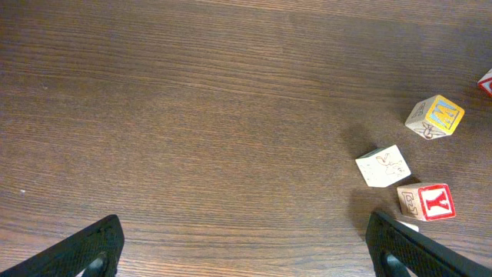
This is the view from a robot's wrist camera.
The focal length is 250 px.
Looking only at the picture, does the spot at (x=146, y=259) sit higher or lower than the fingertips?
The spot at (x=146, y=259) is lower in the picture.
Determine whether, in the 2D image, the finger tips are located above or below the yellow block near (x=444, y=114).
The finger tips appear below the yellow block near (x=444, y=114) in the 2D image.
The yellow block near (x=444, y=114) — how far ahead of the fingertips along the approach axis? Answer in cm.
16 cm or so.
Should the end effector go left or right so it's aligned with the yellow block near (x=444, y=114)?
Hmm, right.
